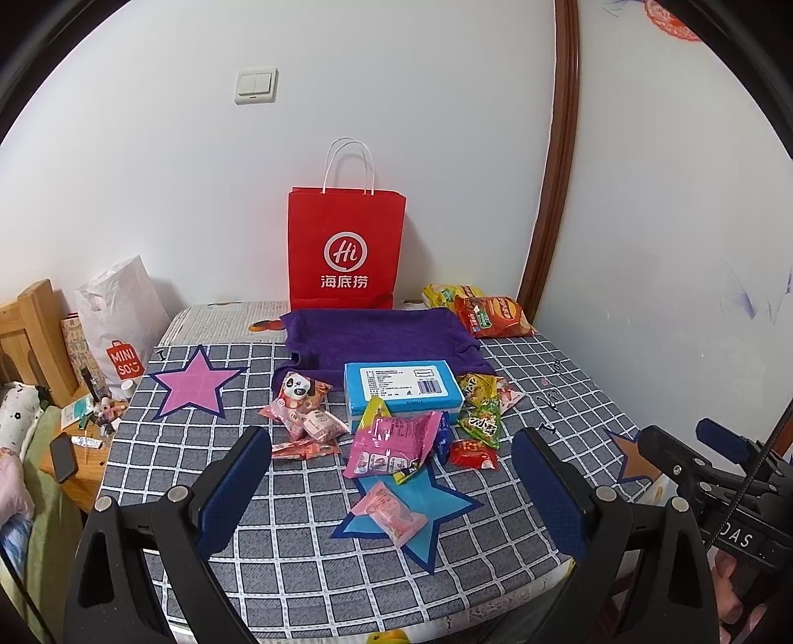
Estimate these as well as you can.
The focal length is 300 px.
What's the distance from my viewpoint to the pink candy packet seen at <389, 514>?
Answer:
28.7 cm from the camera.
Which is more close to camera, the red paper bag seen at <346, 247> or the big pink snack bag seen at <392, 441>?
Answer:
It's the big pink snack bag.
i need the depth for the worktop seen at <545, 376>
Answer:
Maybe 56.7 cm.
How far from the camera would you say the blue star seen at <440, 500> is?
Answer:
Looks like 32.1 cm.
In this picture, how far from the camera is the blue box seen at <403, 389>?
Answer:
The blue box seen at <403, 389> sits about 40.5 cm away.
